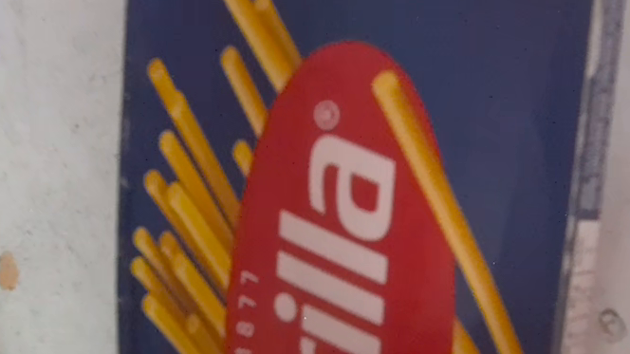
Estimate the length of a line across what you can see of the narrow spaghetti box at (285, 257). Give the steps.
True size ≈ 6.7 cm
Opposite edges: (122, 252), (587, 268)
Size in pixels = sqrt((587 - 122)^2 + (268 - 252)^2) = 465 px
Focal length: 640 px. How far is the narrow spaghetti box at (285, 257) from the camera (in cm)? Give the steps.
Depth = focal length * true size / size in pixels = 640 * 6.7 / 465 = 9.2 cm
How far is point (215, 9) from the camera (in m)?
0.088
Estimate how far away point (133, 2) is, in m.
0.093
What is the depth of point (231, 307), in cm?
9.1
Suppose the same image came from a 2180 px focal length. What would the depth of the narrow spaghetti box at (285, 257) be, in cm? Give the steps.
Depth = focal length * true size / size in pixels = 2180 * 6.7 / 465 = 31.4 cm
